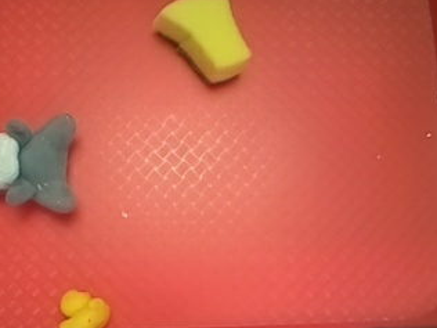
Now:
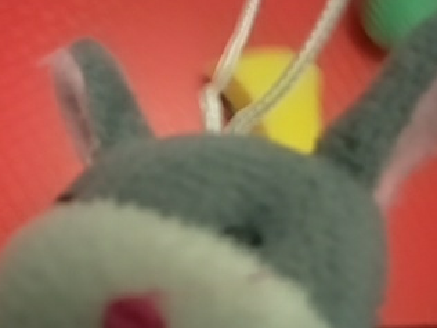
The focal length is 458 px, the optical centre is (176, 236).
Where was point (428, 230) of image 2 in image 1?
[353, 88]
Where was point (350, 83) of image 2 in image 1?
[259, 4]
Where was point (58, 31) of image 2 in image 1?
[47, 33]
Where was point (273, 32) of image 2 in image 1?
out of view
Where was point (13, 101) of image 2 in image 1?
[30, 87]
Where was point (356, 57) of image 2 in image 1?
out of view
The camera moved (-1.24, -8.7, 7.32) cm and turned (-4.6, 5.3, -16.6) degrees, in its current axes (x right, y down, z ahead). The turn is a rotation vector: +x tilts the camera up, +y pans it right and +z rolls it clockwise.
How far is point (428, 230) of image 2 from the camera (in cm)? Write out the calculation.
Same point in image 1: (353, 88)
Lens distortion: too large to triangulate
Depth by eye: about 23.4 cm
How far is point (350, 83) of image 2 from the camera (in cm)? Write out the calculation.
Same point in image 1: (259, 4)
Lens distortion: too large to triangulate
Depth by eye: about 22.7 cm
